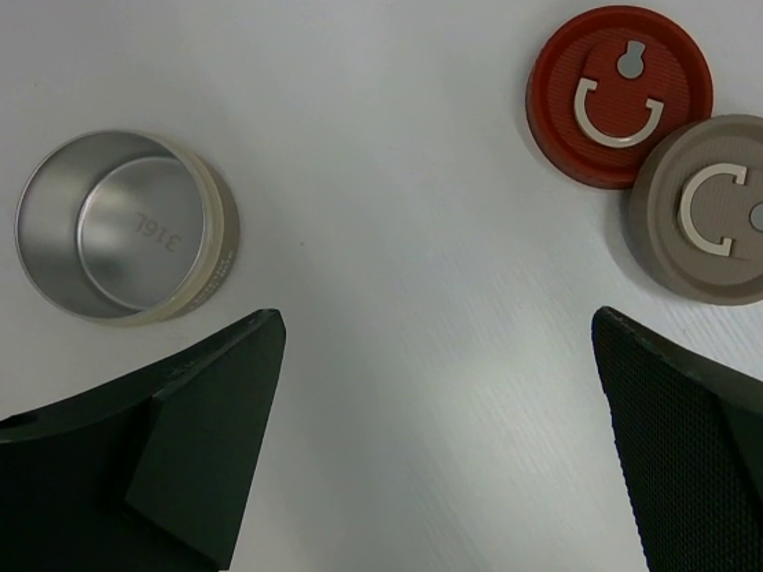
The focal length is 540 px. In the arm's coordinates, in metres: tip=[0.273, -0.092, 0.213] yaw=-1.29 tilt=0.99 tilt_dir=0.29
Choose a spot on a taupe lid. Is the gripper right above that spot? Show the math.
Taupe lid: at (726, 201)
Where the gripper would land: (442, 317)
Error right in the image ~ 0.172 m
Error up in the image ~ 0.068 m
Image right, in the arm's axes = (cos(yaw), sin(yaw)) = (cos(-1.29), sin(-1.29)) = (0.277, -0.961)
Image up, in the arm's axes = (-sin(yaw), cos(yaw)) = (0.961, 0.277)
Move = error right * image right + error up * image up = 0.172 * (0.277, -0.961) + 0.068 * (0.961, 0.277) = (0.113, -0.146) m
New position = tip + move = (0.273, -0.092) + (0.113, -0.146) = (0.386, -0.238) m
Length of the move = sqrt(0.113**2 + (-0.146)**2) = 0.185 m
Lined up (within 0.02 m)? 0.185 >= 0.02, so no
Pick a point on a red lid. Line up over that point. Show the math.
Red lid: at (622, 77)
Where the gripper would land: (442, 317)
Error right in the image ~ 0.116 m
Error up in the image ~ 0.150 m
Image right, in the arm's axes = (cos(yaw), sin(yaw)) = (cos(-1.29), sin(-1.29)) = (0.277, -0.961)
Image up, in the arm's axes = (-sin(yaw), cos(yaw)) = (0.961, 0.277)
Move = error right * image right + error up * image up = 0.116 * (0.277, -0.961) + 0.150 * (0.961, 0.277) = (0.176, -0.070) m
New position = tip + move = (0.273, -0.092) + (0.176, -0.070) = (0.449, -0.162) m
Length of the move = sqrt(0.176**2 + (-0.070)**2) = 0.189 m
Already lined up (within 0.02 m)? 0.189 >= 0.02, so no
